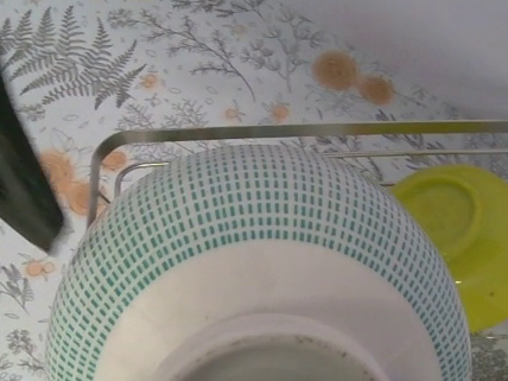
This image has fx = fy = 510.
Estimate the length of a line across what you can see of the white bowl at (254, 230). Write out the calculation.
Real size ≈ 8.8 cm
Edges: (54, 304), (447, 269)
Size in pixels = √((447 - 54)² + (304 - 269)²) = 395 px
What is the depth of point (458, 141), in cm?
43.4
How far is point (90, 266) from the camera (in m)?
0.108
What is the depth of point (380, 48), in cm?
44.1
